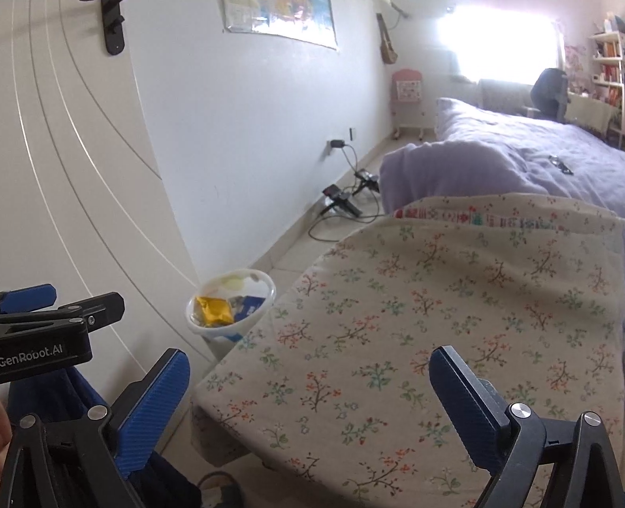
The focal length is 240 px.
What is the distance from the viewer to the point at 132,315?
466 millimetres

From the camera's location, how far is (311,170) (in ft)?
4.498

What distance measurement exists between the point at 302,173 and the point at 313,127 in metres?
0.304

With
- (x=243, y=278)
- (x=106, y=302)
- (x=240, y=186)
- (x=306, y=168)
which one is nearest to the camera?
(x=106, y=302)

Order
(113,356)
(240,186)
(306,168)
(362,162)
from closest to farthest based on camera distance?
(113,356)
(240,186)
(306,168)
(362,162)

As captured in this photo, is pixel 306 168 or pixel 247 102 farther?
pixel 306 168

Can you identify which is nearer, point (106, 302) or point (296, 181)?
point (106, 302)

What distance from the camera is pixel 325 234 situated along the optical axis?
1.388 meters

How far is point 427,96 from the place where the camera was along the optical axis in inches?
95.72

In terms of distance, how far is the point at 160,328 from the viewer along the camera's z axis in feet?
1.765

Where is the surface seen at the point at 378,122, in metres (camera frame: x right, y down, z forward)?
(0.679, -1.366, 2.326)

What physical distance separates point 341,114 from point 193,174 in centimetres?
129.1

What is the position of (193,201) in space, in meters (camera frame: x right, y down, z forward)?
(-0.387, -0.172, 0.752)

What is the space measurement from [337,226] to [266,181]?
1.769 ft

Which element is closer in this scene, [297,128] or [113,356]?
[113,356]

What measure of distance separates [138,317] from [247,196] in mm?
637

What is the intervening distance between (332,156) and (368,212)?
439mm

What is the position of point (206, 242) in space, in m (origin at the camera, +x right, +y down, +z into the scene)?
(-0.365, -0.041, 0.819)

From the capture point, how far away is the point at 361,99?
1.870 metres

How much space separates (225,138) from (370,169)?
66.70 inches

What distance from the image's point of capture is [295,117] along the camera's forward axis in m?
1.166

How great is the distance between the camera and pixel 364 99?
1937 millimetres

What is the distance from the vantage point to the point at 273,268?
3.871ft
